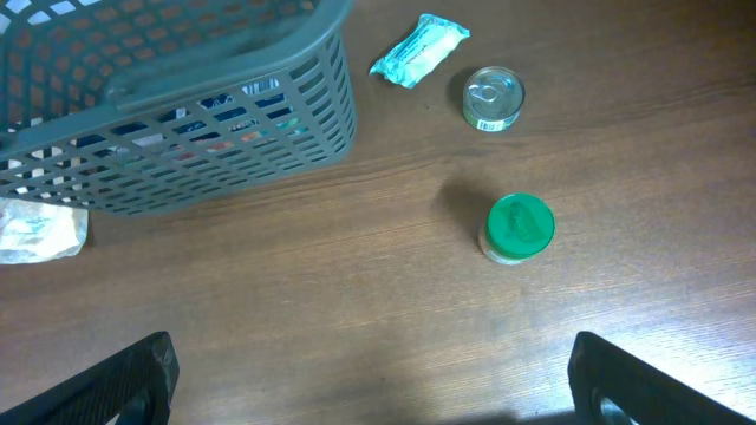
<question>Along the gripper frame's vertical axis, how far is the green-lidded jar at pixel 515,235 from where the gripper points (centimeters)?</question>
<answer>Shift 11 centimeters down.</answer>
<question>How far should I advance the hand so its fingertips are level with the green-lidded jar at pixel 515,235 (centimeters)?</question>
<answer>27 centimeters more.</answer>
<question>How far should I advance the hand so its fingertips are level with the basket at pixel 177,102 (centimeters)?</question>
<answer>18 centimeters more.</answer>
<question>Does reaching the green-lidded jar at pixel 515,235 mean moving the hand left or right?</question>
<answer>My answer: right.</answer>
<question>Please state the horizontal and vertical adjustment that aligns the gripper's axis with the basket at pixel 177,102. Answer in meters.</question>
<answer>Shift 0.13 meters left and 0.03 meters up.</answer>
